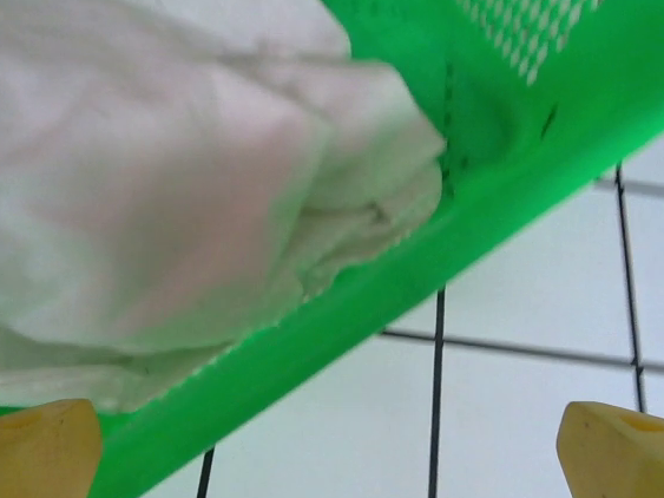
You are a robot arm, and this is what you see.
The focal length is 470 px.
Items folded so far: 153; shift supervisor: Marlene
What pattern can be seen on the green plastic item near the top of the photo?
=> It has a mesh-like pattern of small, closely spaced holes.
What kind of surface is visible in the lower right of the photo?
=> White tiles with dark grout lines
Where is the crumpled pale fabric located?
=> In the green plastic basket
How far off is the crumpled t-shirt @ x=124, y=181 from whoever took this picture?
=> 15.7 centimeters
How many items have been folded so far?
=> 153 items
